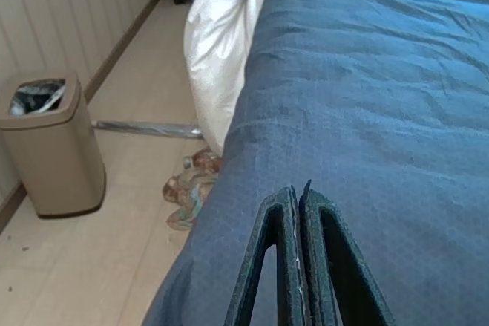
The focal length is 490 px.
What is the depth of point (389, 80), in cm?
49.2
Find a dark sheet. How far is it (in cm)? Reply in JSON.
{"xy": [440, 61], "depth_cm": 52.1}
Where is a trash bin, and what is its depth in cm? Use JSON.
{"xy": [41, 115], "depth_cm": 96.6}
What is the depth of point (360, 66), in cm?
51.1
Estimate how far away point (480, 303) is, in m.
0.340
